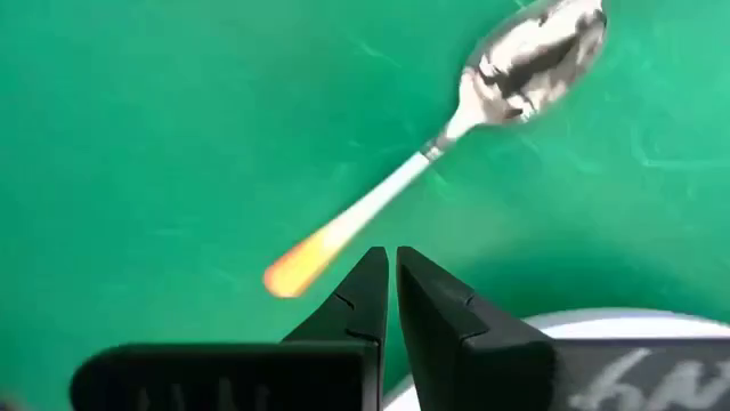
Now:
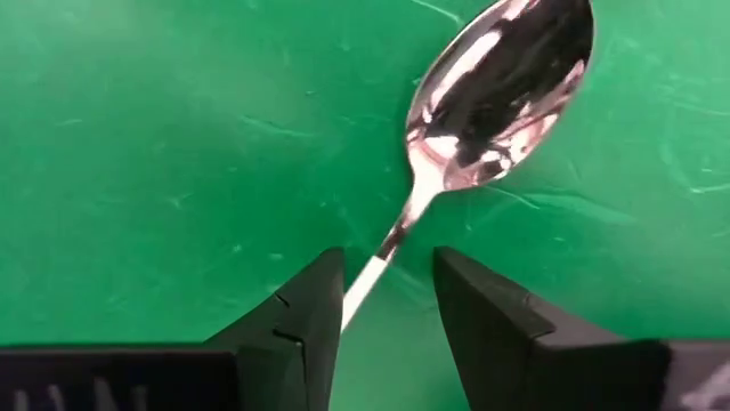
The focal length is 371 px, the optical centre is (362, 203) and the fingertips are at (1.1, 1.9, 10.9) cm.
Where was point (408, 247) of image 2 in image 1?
[445, 159]
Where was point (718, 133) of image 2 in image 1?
[672, 127]
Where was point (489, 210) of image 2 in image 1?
[506, 145]
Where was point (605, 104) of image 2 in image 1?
[604, 88]
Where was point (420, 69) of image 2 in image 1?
[483, 31]
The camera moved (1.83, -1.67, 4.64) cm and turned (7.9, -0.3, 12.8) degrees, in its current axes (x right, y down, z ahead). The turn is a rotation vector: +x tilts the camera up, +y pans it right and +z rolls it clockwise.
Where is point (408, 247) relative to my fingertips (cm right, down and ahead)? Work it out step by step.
In image 1: (445, 159)
Lens distortion: small
Corrected for the turn = (445, 159) rotated by (-7.9, 0.3, -12.8) degrees = (440, 193)
Shift in y = 193 - 247 = -54 px
Pixels from centre = 193 - 203 = -10 px
Depth = (focal length × move down - pixels from centre × move ahead) / shift = (371 × (-1.67) - (-10) × 4.64) / (-54) = (-619.57 - (-46.4)) / (-54) = -573.17 / (-54) = 10.6 cm
Right of the camera = (x - centre x) × depth / focal length = (408 - 362) × 10.6 / 371 = 1.3 cm
Down from the camera = (y - centre y) × depth / focal length = (247 - 203) × 10.6 / 371 = 1.3 cm
Offset = (right, down, depth) - fingertips = (1.3, 1.3, 10.6) - (1.1, 1.9, 10.9) = (0.2, -0.6, -0.3) cm
Between the fingers? yes
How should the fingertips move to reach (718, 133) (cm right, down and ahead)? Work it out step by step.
In image 1: (672, 127)
Lens distortion: small
Corrected for the turn = (672, 127) rotated by (-7.9, 0.3, -12.8) degrees = (647, 114)
Shift in x = 647 - 718 = -71 px
Pixels from centre = 647 - 362 = 285 px
Depth = (focal length × move right - pixels from centre × move ahead) / shift = (371 × 1.83 - 285 × 4.64) / (-71) = (678.93 - 1322.4) / (-71) = -643.47 / (-71) = 9.1 cm
Right of the camera = (x - centre x) × depth / focal length = (718 - 362) × 9.1 / 371 = 8.7 cm
Down from the camera = (y - centre y) × depth / focal length = (133 - 203) × 9.1 / 371 = -1.7 cm
Offset = (right, down, depth) - fingertips = (8.7, -1.7, 9.1) - (1.1, 1.9, 10.9) = (7.6, -3.6, -1.8) cm
Between the fingers? no
